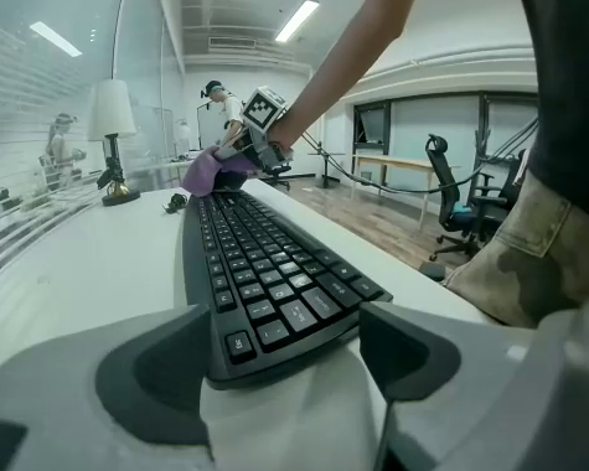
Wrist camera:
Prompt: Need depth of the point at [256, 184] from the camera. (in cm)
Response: Its depth is about 60.5cm.

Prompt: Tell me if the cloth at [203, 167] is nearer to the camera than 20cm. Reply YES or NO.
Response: NO.

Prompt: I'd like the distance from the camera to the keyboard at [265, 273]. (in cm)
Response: The keyboard at [265, 273] sits about 15.4cm away.

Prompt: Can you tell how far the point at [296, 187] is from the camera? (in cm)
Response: Estimated at 372.1cm.

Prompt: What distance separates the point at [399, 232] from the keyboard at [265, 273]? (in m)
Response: Close to 2.118m.

